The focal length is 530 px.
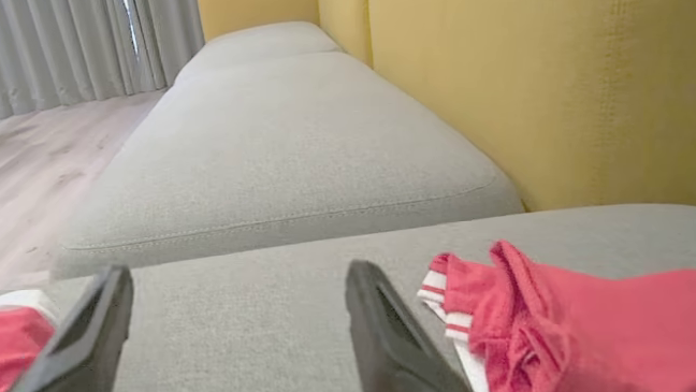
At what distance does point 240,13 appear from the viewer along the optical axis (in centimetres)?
262.6

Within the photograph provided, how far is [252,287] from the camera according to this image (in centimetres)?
36.4

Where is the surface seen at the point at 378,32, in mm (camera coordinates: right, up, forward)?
(72, 420, 1454)

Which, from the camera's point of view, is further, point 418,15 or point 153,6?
point 153,6

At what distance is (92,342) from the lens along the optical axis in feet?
0.25

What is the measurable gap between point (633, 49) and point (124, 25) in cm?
340.9

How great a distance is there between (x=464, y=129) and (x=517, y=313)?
595 millimetres

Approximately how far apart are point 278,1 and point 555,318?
2598 millimetres

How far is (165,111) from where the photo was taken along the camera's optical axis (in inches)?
41.50

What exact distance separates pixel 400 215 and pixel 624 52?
0.24 metres

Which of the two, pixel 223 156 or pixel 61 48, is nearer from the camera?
pixel 223 156

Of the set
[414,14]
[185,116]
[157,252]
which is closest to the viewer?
[157,252]

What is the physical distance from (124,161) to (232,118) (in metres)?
0.20

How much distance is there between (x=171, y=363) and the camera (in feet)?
0.92

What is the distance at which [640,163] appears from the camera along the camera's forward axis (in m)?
0.57

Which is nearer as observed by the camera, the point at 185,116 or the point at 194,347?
the point at 194,347

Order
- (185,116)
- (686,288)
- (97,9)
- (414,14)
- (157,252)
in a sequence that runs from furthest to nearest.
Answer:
(97,9) > (414,14) > (185,116) > (157,252) > (686,288)

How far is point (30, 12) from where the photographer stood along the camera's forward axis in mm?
3173

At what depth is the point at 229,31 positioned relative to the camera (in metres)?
2.65

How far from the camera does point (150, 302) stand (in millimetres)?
350

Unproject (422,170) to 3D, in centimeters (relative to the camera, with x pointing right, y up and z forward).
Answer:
(8.1, 2.8, 63.7)

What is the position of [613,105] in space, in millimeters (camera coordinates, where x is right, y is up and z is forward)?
(240, 81, 555)

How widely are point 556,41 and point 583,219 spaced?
212 mm
